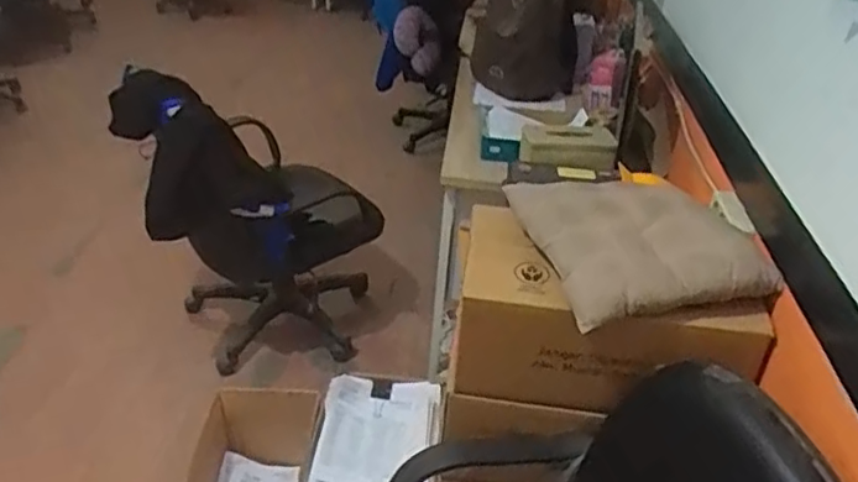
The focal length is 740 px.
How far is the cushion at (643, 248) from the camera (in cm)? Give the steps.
Endpoints: (503, 187), (781, 285)
Actual span ≈ 51.9 cm
Span in the image = sqrt((781 - 503)^2 + (285 - 187)^2) = 295 px
Distance from the camera = focal length * actual span / span in the image = 740 * 51.9 / 295 = 130.2 cm
